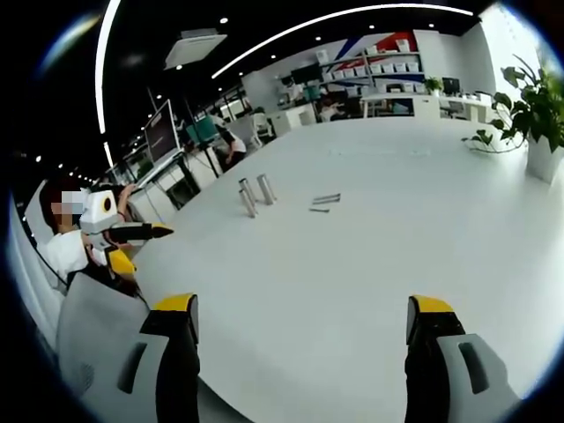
**Question:** How far off is the surface at (439, 289) from whoever took this picture, in m?
**Answer:** 0.144 m

**Question:** How far off is the surface at (157, 166) from whoever took this picture, in m?
**Answer:** 0.603 m

**Question:** How far off is the surface at (256, 209) from whoever took this picture, in m?
**Answer:** 0.402 m

**Question:** How far off is the surface at (200, 146) from whoever took this picture, in m?
**Answer:** 1.694 m

**Question:** How far off is the surface at (404, 84) from whoever took this picture, in m?
**Answer:** 3.064 m

**Question:** How far off is the surface at (338, 262) from whoever took this picture, in m?
**Answer:** 0.227 m

